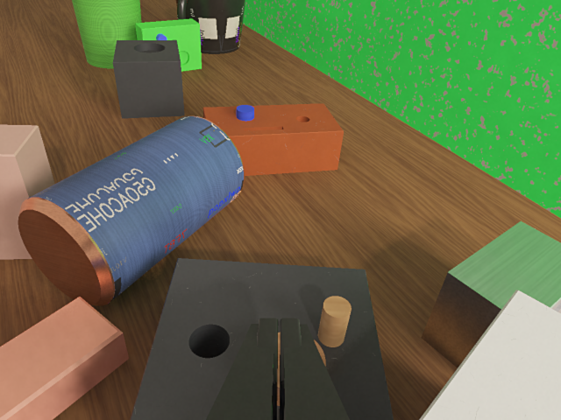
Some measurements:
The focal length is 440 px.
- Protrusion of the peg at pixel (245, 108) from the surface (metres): 0.007
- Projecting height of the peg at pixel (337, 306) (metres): 0.019
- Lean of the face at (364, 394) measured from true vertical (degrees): 90
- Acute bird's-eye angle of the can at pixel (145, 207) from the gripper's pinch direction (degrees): 60
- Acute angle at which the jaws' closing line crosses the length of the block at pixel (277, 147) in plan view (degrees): 13
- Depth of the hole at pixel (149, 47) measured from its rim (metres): 0.007
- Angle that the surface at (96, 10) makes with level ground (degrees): 87
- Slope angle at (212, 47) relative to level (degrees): 82
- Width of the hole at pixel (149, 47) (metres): 0.029
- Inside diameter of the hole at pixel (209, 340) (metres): 0.017
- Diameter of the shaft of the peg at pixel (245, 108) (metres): 0.014
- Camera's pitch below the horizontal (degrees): 37
